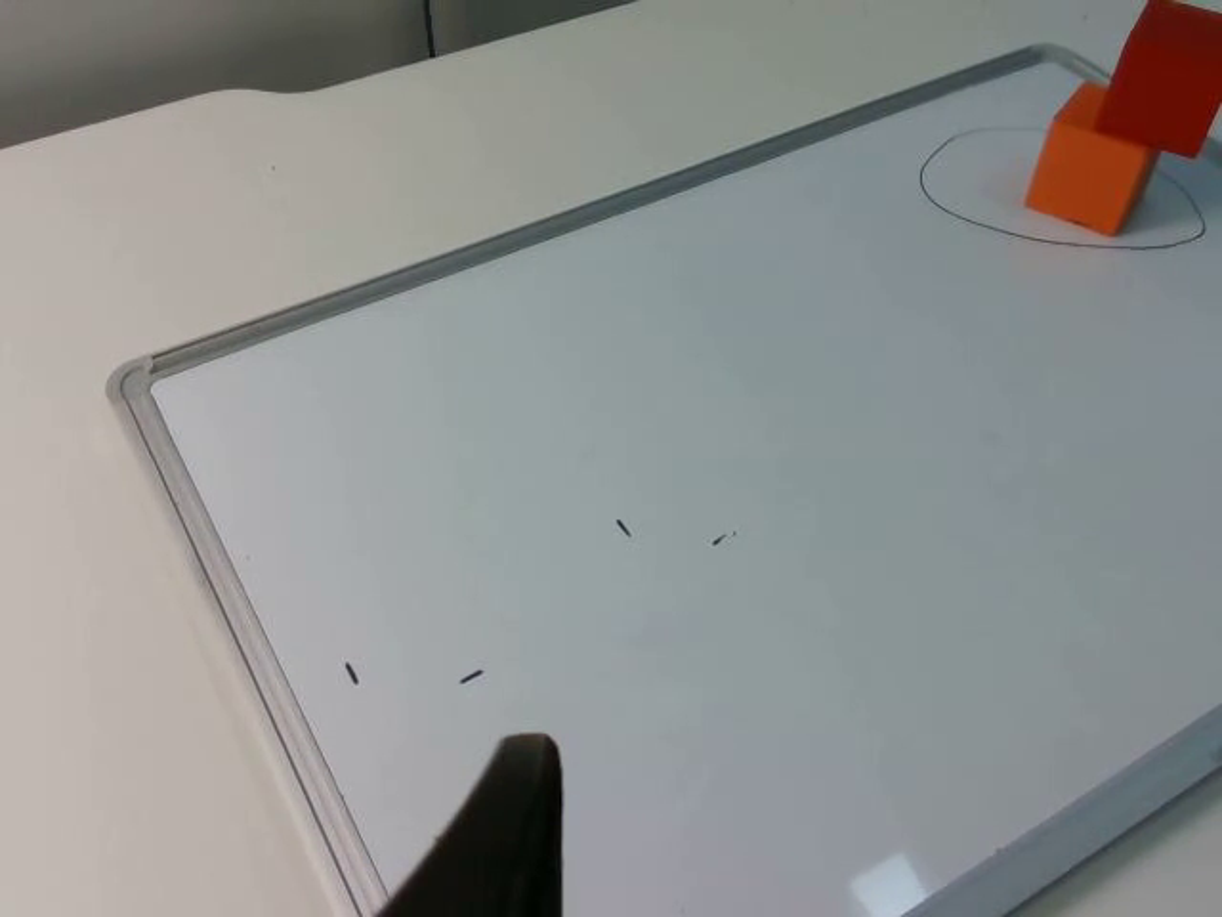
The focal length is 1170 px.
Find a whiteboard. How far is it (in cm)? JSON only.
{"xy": [778, 478], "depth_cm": 50.2}
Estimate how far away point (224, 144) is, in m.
0.680
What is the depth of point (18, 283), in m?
0.595
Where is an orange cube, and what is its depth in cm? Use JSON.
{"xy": [1093, 172], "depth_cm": 59.4}
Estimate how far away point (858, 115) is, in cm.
69.1
